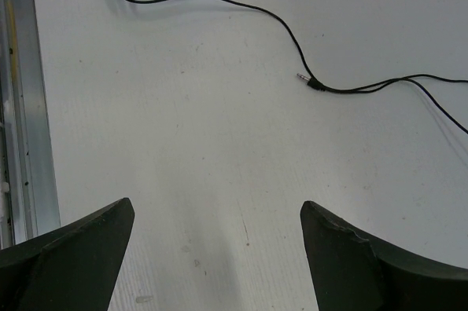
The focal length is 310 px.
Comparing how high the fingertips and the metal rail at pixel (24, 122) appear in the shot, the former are lower.
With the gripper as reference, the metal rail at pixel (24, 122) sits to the left.
